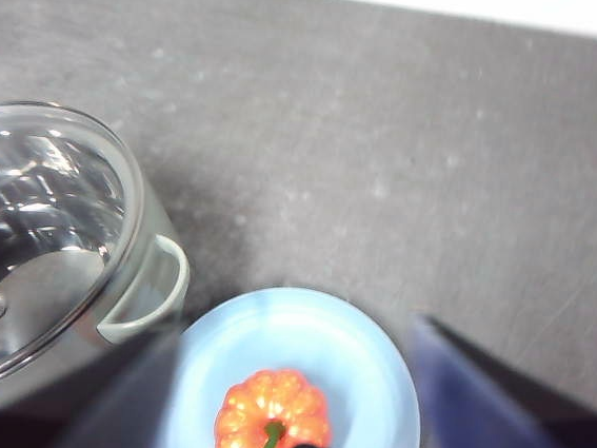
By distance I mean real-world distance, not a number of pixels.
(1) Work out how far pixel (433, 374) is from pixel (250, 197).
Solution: 15.3 inches
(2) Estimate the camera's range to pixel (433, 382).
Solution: 4.5 inches
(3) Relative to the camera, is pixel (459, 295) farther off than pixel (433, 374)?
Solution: yes
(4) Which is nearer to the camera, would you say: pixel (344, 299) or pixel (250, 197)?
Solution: pixel (344, 299)
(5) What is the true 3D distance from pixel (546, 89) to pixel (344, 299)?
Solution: 14.4 inches
